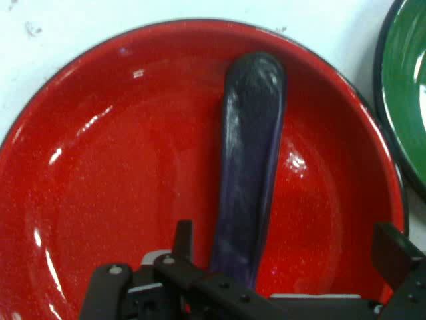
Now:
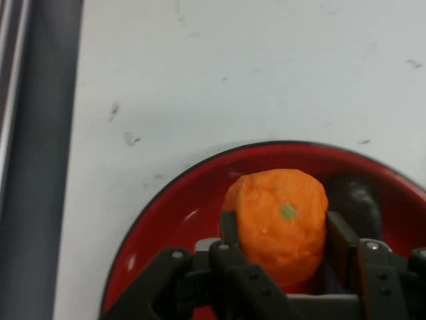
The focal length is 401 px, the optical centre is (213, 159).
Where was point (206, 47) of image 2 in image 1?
out of view
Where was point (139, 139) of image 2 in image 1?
[40, 30]
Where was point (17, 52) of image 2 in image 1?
out of view
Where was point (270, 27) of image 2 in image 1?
out of view
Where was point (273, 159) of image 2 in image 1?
[179, 40]
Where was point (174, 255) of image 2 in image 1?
on the gripper
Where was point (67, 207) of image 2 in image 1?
out of view
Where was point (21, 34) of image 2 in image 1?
out of view
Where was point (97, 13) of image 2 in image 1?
out of view
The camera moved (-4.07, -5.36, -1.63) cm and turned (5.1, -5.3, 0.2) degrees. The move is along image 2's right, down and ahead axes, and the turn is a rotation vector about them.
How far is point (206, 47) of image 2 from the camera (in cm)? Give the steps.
In image 1: out of view, so can't triangulate
Estimated depth ≈ 37.7 cm
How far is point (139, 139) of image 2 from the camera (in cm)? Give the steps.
In image 1: (40, 30)
Lens distortion: small
Corrected for the turn = (40, 30) rotated by (-5.1, 5.3, -0.2) degrees = (86, 73)
Disparity in y = 73 - 139 = -66 px
Pixels from centre = 73 - 159 = -86 px
Depth = (focal length · move down - pixels from centre · move ahead) / disparity = (401 · (-5.36) - (-86) · (-1.63)) / (-66) = (-2149.36 - 140.18) / (-66) = -2289.54 / (-66) = 34.7 cm
